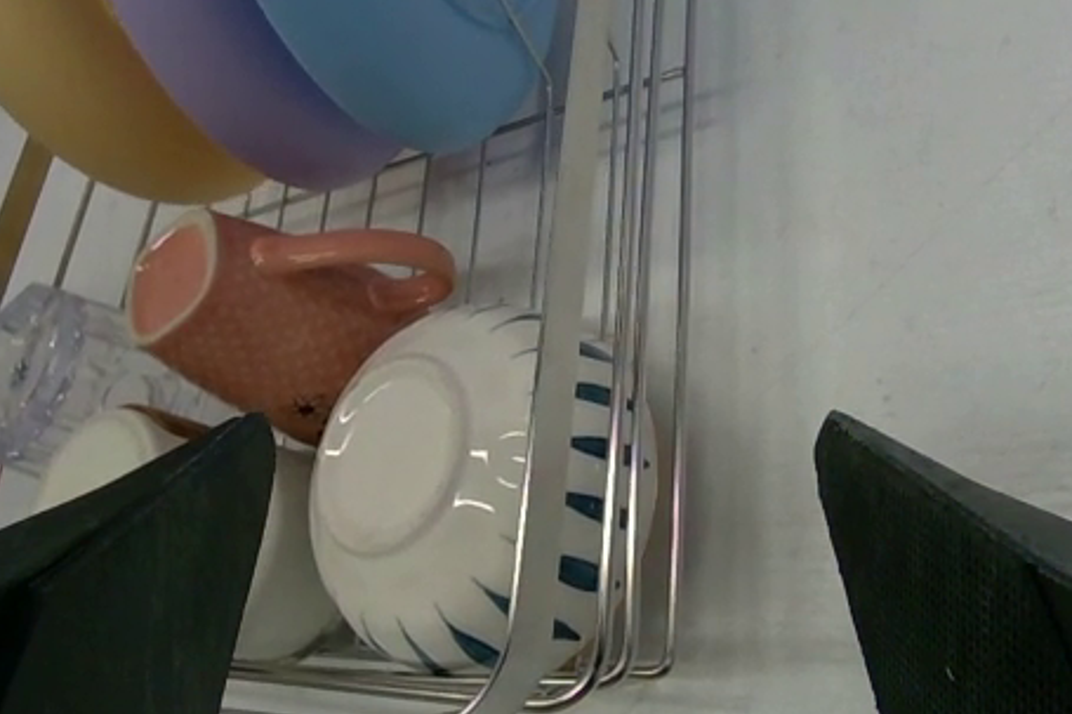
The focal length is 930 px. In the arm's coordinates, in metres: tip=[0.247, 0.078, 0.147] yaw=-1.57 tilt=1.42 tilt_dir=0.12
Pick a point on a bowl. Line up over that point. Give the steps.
Bowl: pixel (458, 488)
Going straight down, the gripper lands at: (847, 561)
Gap right in the picture ≈ -0.069 m
Gap up in the picture ≈ 0.012 m
Picture right, in the arm's axes = (cos(yaw), sin(yaw)) = (cos(-1.57), sin(-1.57)) = (0.001, -1.000)
Picture up, in the arm's axes = (-sin(yaw), cos(yaw)) = (1.000, 0.001)
Move = gap right × picture right + gap up × picture up = -0.069 × (0.001, -1.000) + 0.012 × (1.000, 0.001) = (0.012, 0.069) m
New position = tip + move = (0.247, 0.078) + (0.012, 0.069) = (0.259, 0.147) m
Length of the move = √(0.012² + 0.069²) = 0.070 m
Lined up before moving (within 0.02 m)? 0.070 ≥ 0.02, so no
